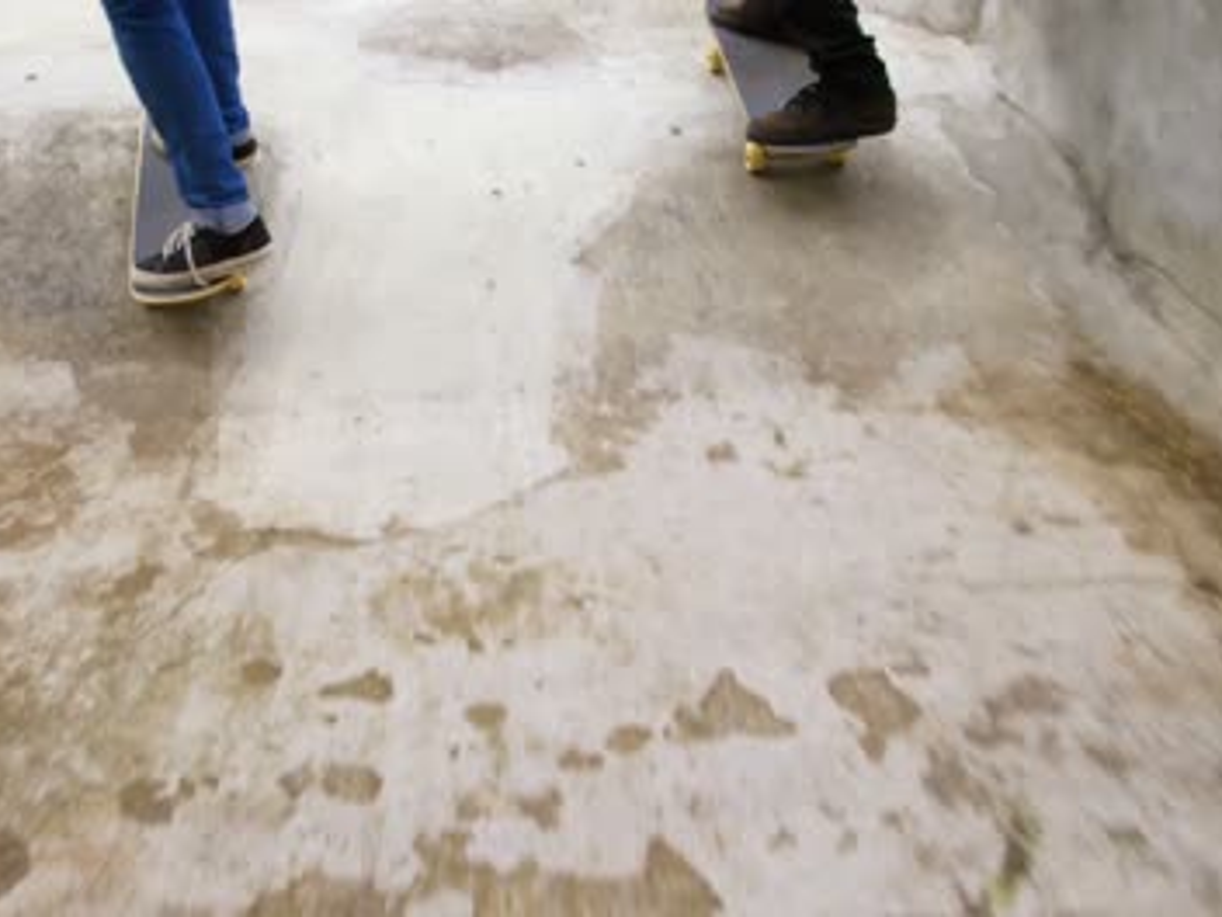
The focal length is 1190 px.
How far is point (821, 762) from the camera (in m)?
1.46
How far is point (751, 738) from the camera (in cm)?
149.5
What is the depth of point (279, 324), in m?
2.16
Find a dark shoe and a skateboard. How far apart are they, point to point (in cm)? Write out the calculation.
Dark shoe: at (827, 116), depth ≈ 221.9 cm
Skateboard: at (157, 227), depth ≈ 222.3 cm
Offset in the image plane ≈ 127.3 cm
Depth offset = 222.3 - 221.9 = 0.4 cm
Straight-line distance = sqrt(offset in the image plane^2 + depth offset^2) = sqrt(127.3^2 + 0.4^2) = 127.3 cm
